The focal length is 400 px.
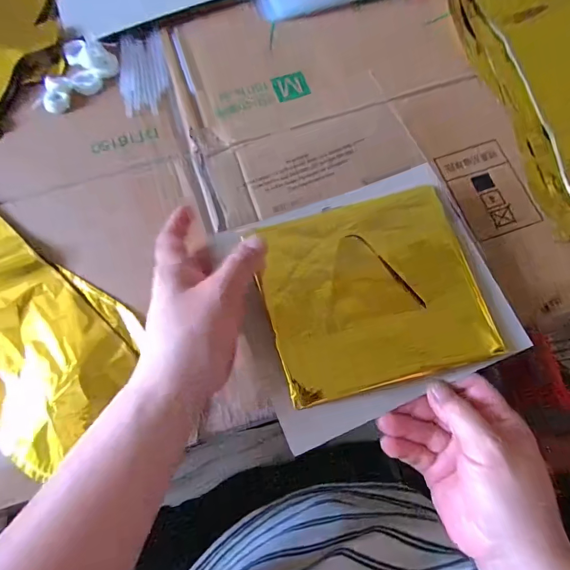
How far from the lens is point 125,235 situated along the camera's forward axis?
0.343m

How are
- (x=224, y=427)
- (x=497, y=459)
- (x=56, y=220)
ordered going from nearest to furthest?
(x=497, y=459), (x=224, y=427), (x=56, y=220)

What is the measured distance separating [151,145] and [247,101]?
0.104 m

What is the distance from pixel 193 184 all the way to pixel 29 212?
0.476 ft

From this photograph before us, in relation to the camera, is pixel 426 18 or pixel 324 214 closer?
pixel 324 214

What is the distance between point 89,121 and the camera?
392mm

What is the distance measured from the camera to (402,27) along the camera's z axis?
1.319 ft

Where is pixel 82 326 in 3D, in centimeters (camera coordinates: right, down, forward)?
(-16.0, 3.3, 31.5)

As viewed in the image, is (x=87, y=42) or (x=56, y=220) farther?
(x=87, y=42)

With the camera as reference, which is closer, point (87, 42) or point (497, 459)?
point (497, 459)

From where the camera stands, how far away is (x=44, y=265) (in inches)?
13.15

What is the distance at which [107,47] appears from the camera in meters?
0.409

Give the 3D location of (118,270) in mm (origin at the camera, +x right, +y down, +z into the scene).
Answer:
(-140, -12, 333)

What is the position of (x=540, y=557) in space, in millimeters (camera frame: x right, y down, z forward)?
(138, 147, 214)

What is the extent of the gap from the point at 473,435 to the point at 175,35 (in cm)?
46.1

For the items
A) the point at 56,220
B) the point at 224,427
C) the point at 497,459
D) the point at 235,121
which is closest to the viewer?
the point at 497,459

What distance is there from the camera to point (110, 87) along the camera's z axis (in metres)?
0.403

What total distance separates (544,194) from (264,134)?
0.850 ft

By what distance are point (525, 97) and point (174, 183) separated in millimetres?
347

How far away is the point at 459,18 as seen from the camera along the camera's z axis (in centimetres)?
41.1

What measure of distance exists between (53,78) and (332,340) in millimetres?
379

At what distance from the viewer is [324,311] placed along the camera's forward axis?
10.82 inches

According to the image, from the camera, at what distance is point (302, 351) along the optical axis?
10.42 inches
